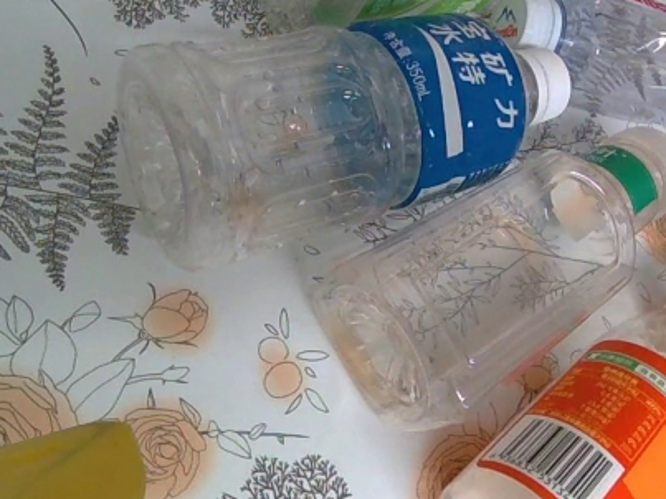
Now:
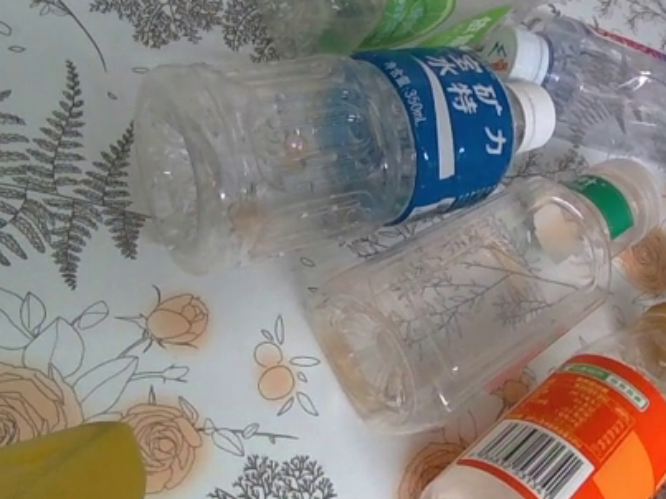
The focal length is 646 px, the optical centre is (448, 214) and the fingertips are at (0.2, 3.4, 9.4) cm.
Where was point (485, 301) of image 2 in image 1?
[501, 283]
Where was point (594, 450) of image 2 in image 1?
[623, 449]
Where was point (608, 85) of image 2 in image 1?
[626, 48]
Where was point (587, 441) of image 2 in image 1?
[616, 440]
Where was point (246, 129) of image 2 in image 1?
[233, 112]
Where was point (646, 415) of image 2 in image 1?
out of view
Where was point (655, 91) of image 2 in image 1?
out of view
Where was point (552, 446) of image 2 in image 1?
[579, 447]
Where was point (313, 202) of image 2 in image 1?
[312, 187]
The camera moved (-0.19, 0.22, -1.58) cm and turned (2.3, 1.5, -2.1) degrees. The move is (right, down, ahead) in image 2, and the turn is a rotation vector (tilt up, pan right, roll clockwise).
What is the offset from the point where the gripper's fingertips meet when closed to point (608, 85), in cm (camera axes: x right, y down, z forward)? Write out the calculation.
Match in image 1: (626, 48)
Lens distortion: small
Corrected for the turn = (626, 48) rotated by (-2.3, -1.5, 2.1) degrees = (612, 83)
Shift in x = 612 - 608 = 4 px, too small to triangulate
Depth: about 30.0 cm
Right of the camera = (x - centre x) * depth / focal length = (608 - 448) * 30.0 / 646 = 7.4 cm
Down from the camera = (y - centre y) * depth / focal length = (85 - 214) * 30.0 / 646 = -6.0 cm
Offset = (right, down, depth) - fingertips = (7.4, -6.0, 30.0) - (0.2, 3.4, 9.4) = (7.2, -9.4, 20.6) cm
Between the fingers? no
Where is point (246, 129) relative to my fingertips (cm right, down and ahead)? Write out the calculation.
Match in image 1: (233, 112)
Lens distortion: small
Corrected for the turn = (233, 112) rotated by (-2.3, -1.5, 2.1) degrees = (219, 129)
Shift in x = 219 - 246 = -27 px
Pixels from centre = 219 - 448 = -229 px
Depth = (focal length * move right - pixels from centre * move ahead) / shift = (646 * (-0.19) - (-229) * (-1.58)) / (-27) = (-122.74 - 361.82) / (-27) = -484.56 / (-27) = 17.9 cm
Right of the camera = (x - centre x) * depth / focal length = (246 - 448) * 17.9 / 646 = -5.6 cm
Down from the camera = (y - centre y) * depth / focal length = (129 - 214) * 17.9 / 646 = -2.4 cm
Offset = (right, down, depth) - fingertips = (-5.6, -2.4, 17.9) - (0.2, 3.4, 9.4) = (-5.8, -5.8, 8.5) cm
Between the fingers? no
